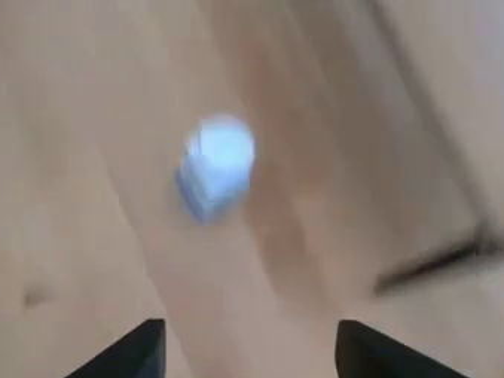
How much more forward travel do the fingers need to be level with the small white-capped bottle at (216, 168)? Around 22.5 cm.
